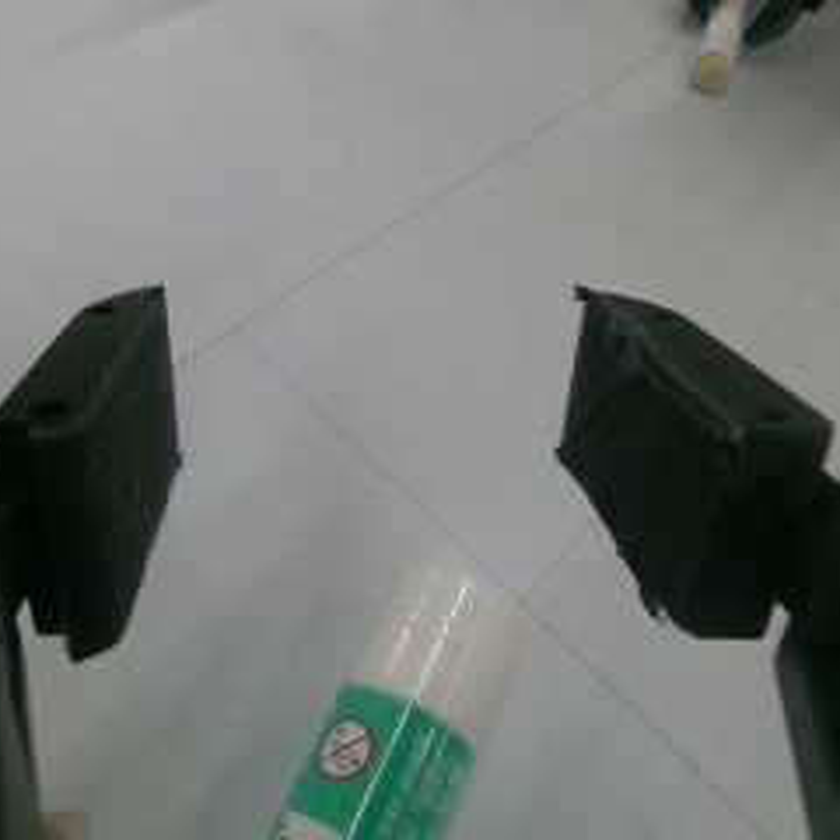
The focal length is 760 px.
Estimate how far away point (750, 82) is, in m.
0.278
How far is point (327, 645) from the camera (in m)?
0.151
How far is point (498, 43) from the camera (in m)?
0.268
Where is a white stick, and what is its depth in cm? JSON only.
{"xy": [715, 64], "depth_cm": 26.5}
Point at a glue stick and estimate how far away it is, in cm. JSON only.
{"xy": [376, 792], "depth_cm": 11.5}
